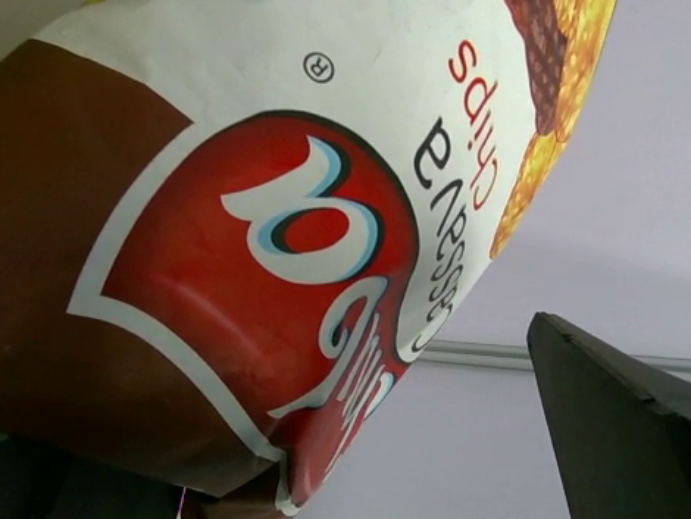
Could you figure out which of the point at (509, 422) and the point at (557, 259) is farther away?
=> The point at (509, 422).
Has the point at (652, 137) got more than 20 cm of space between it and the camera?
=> Yes.
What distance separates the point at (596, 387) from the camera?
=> 10.5 cm.
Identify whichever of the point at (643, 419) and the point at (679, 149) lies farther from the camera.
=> The point at (679, 149).
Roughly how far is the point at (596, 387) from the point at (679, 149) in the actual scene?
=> 43.1 cm.
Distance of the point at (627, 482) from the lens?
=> 9.2 cm.
